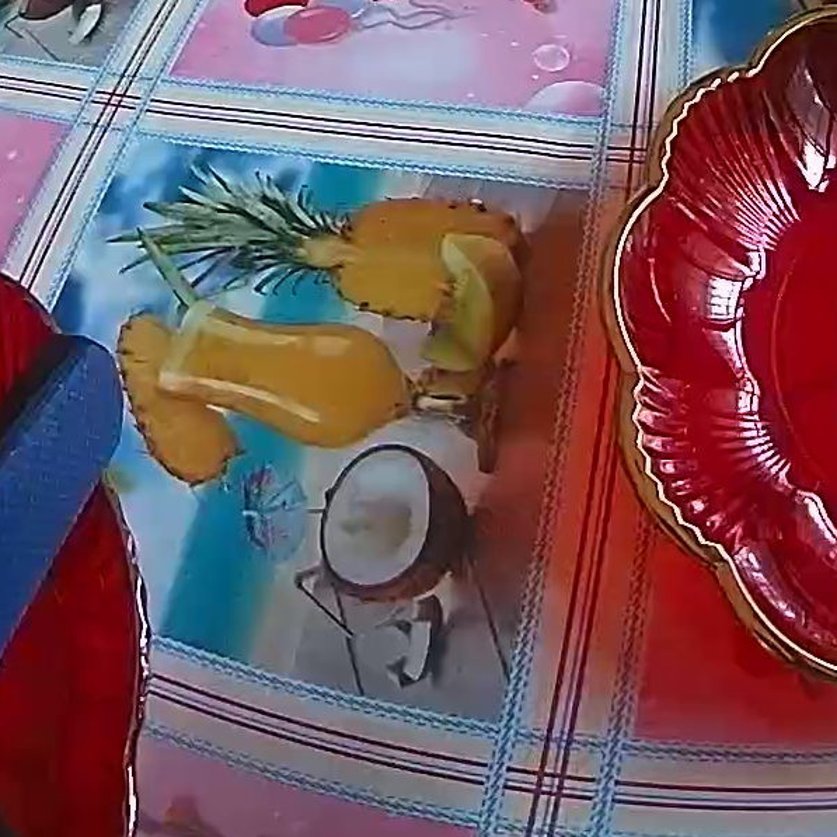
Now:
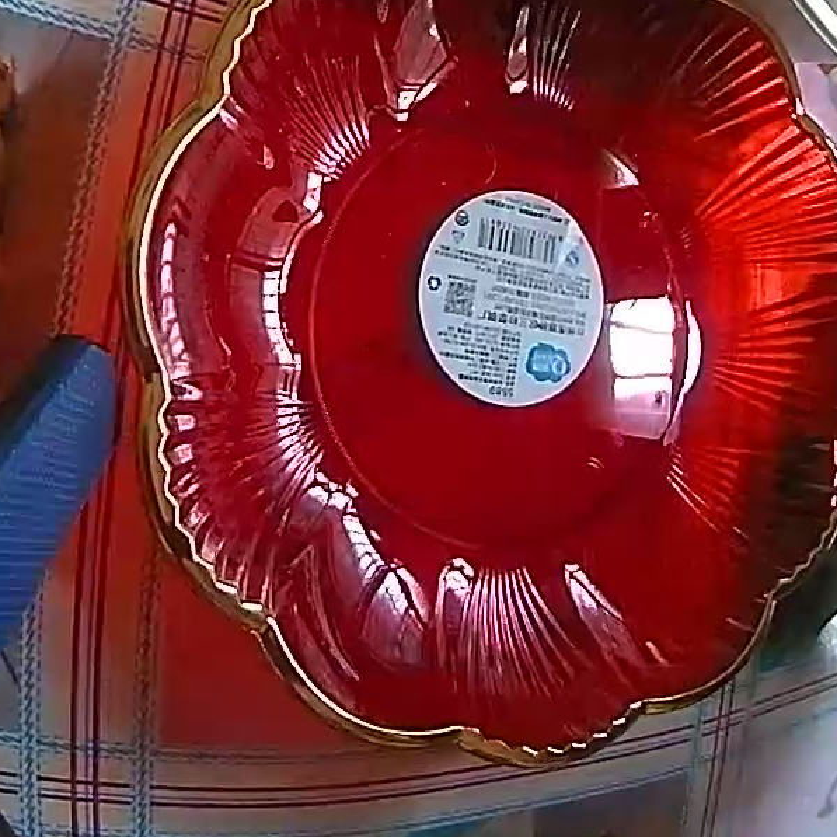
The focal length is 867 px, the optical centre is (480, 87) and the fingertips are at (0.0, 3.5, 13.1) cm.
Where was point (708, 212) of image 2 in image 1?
out of view
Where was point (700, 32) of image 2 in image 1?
out of view
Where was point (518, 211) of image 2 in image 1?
out of view
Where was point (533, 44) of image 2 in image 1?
out of view
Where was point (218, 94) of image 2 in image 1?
[653, 190]
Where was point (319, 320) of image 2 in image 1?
[780, 360]
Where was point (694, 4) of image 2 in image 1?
out of view
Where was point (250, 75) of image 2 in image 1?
[677, 174]
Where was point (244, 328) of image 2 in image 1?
[710, 360]
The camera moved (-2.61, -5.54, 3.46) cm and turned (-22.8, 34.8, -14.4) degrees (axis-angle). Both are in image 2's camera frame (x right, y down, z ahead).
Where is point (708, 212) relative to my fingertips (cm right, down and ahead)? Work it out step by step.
Same point in image 1: out of view, so can't triangulate
Depth: about 19.3 cm
Right of the camera: about 5.2 cm
Down from the camera: about 2.9 cm
From the fingertips = (right, down, depth) - fingertips = (5.2, 2.9, 19.3) - (0.0, 3.5, 13.1) = (5.2, -0.6, 6.2) cm
Is that point where the fingertips would close? no
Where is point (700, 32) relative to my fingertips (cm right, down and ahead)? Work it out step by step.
Same point in image 1: out of view, so can't triangulate
Depth: about 18.3 cm
Right of the camera = (x - centre x) * depth / focal length = (700 - 480) * 18.3 / 867 = 4.6 cm
Down from the camera = (y - centre y) * depth / focal length = (32 - 87) * 18.3 / 867 = -1.2 cm
From the fingertips = (right, down, depth) - fingertips = (4.6, -1.2, 18.3) - (0.0, 3.5, 13.1) = (4.6, -4.7, 5.2) cm
Is that point where the fingertips would close? no
